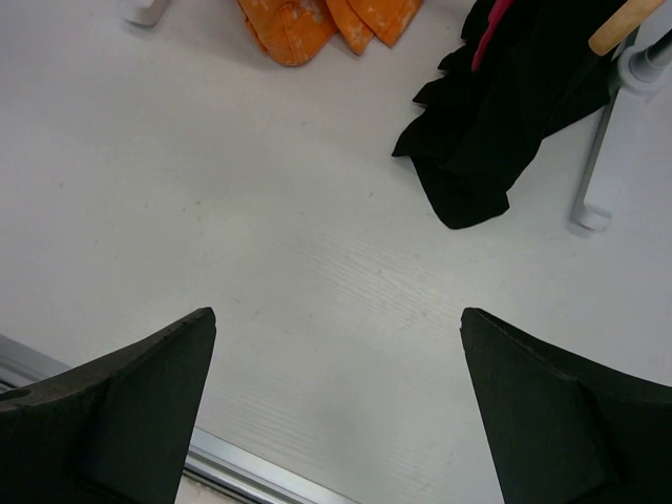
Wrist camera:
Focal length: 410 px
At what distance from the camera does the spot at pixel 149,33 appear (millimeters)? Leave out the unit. 436
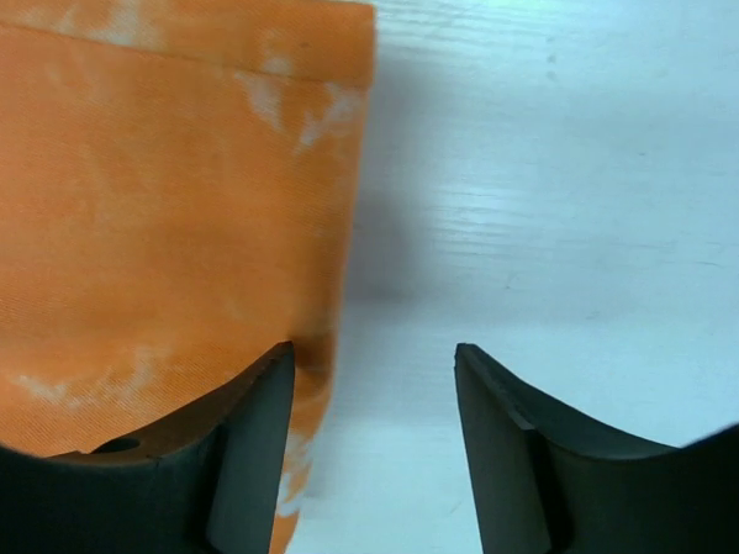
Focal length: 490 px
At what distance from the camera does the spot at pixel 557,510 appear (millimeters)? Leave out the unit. 66
